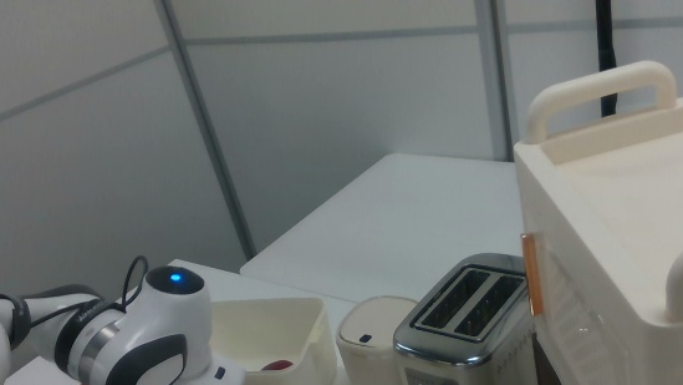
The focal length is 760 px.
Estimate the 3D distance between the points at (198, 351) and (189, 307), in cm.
8.1
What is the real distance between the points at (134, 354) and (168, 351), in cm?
4.2
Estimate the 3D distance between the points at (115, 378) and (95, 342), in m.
0.050
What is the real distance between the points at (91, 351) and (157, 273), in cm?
12.3
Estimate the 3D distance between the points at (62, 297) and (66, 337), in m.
0.056
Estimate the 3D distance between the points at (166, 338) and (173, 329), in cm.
1.5
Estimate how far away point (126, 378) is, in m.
0.864
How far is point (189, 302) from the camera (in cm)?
91.1
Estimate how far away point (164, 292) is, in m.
0.897
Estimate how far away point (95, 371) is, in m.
0.865
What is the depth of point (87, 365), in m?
0.870
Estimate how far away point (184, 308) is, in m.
0.909
